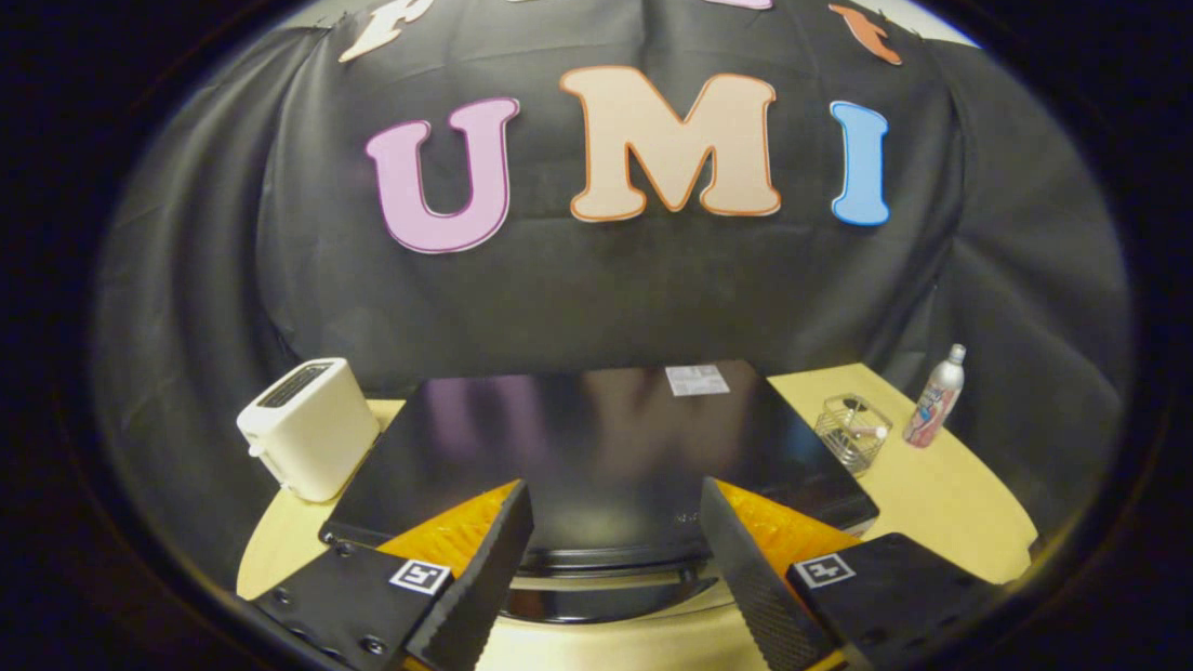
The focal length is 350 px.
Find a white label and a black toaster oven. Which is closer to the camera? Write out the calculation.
White label: pixel (696, 380), depth ≈ 31.8 cm
Black toaster oven: pixel (592, 432), depth ≈ 25.1 cm
Compare the depths: 25.1 < 31.8
Closer to the camera: black toaster oven
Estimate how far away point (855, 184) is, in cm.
53.4
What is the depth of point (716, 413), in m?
0.27
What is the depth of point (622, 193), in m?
0.52
